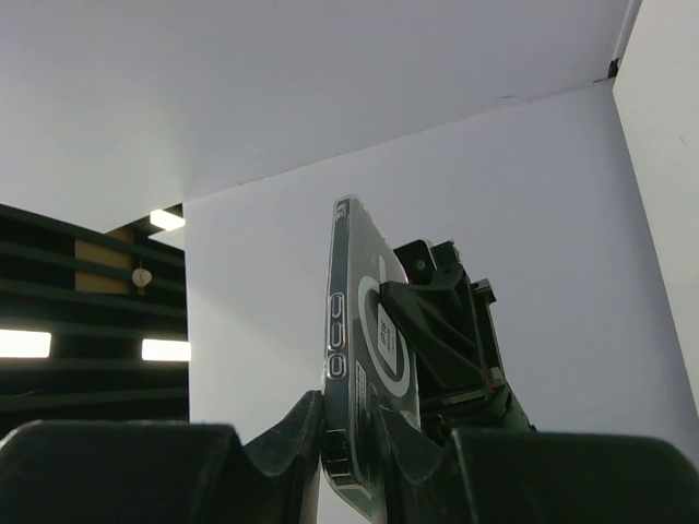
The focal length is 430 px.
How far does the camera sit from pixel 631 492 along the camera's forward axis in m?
0.03

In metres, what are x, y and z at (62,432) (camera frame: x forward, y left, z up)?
(0.035, 0.023, -0.014)

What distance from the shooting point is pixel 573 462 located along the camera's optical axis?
0.107 ft

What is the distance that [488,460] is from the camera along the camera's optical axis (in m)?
0.03

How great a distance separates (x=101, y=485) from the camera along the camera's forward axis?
33 millimetres

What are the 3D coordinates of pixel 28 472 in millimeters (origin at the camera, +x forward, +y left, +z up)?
(33, 25, -16)

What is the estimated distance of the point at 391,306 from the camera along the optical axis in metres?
0.20

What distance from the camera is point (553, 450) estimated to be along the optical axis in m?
0.03

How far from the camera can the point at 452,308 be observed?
24.5cm

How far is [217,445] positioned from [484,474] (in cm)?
2.1

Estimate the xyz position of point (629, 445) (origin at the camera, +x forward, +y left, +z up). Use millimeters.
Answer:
(34, -23, -15)

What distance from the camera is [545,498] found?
0.03 metres

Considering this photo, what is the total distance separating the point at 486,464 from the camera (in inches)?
1.27
